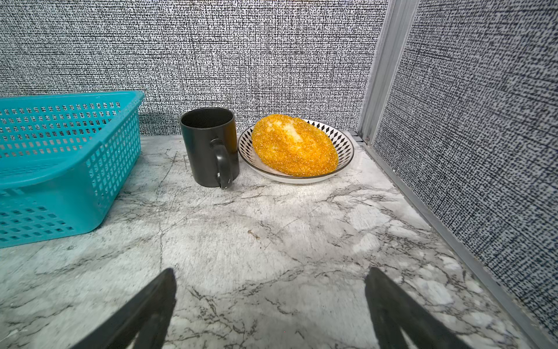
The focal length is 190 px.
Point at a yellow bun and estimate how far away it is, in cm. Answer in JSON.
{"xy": [294, 145], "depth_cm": 30.5}
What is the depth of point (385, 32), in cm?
41.8
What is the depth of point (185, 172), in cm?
35.2
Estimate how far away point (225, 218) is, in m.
0.269
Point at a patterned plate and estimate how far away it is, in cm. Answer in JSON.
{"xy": [344, 145], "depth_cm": 36.6}
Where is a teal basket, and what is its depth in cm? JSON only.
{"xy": [99, 169], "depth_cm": 24.3}
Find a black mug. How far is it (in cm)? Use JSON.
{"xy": [208, 145], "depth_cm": 27.8}
